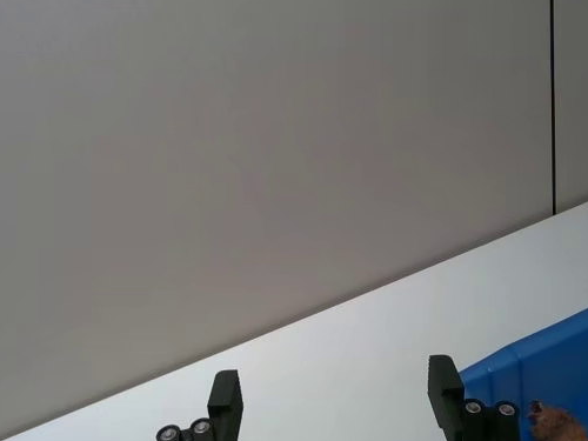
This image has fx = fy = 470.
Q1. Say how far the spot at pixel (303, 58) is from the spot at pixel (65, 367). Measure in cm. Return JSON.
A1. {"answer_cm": 34.6}

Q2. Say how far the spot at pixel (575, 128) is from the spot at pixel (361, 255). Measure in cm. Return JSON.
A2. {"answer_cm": 27.3}

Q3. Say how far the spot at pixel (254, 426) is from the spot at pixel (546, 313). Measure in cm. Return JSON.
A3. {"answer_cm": 27.0}

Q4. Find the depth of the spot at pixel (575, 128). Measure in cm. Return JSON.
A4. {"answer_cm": 48.4}

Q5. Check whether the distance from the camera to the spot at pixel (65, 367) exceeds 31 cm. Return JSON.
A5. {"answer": true}

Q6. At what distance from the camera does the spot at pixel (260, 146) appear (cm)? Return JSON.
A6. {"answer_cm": 40.0}

